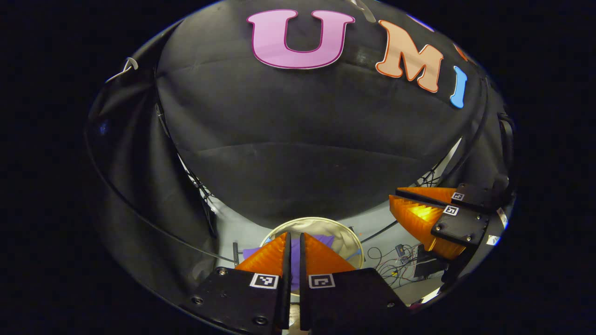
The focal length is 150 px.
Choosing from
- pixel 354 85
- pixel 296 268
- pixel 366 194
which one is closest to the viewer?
pixel 296 268

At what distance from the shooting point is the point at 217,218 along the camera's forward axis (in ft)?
2.695

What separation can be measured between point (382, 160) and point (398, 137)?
134 mm

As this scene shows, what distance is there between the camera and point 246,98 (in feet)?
1.217

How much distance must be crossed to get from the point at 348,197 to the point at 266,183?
40.1 cm

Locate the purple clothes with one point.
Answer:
(329, 242)

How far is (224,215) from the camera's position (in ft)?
2.768

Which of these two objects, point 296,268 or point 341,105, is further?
point 341,105

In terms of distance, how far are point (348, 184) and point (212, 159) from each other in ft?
1.844

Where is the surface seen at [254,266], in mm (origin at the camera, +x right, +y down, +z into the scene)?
(-29, 74, 79)

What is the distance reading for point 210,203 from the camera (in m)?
0.883

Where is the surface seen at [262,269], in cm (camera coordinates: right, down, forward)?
(-2.4, 7.4, 7.6)

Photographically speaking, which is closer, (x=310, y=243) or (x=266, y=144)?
(x=310, y=243)

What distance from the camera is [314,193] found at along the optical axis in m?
0.641

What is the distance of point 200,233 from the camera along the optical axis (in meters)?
0.563

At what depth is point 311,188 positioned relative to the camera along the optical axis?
615 millimetres

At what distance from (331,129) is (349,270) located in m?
0.453

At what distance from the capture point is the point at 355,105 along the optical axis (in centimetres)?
41.3
